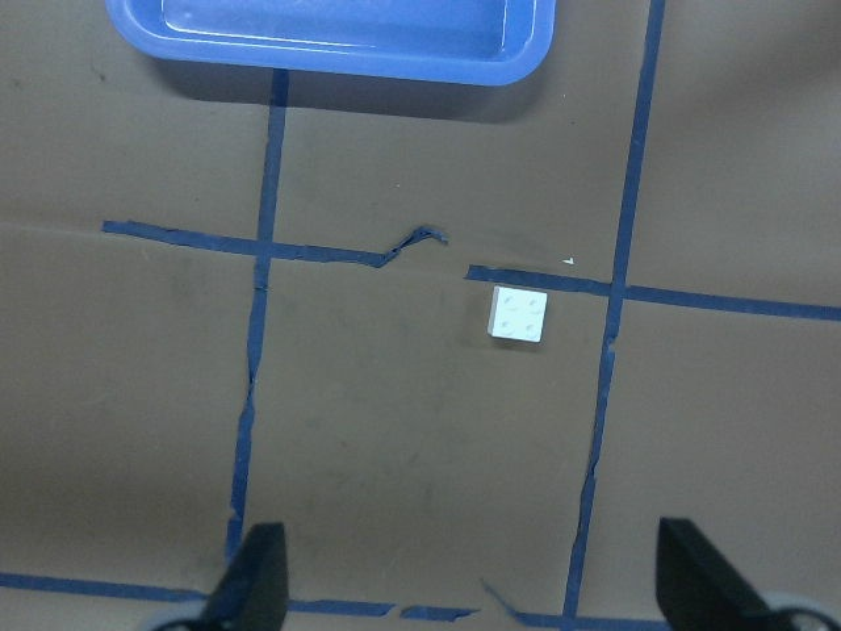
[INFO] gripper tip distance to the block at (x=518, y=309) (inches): 9.7
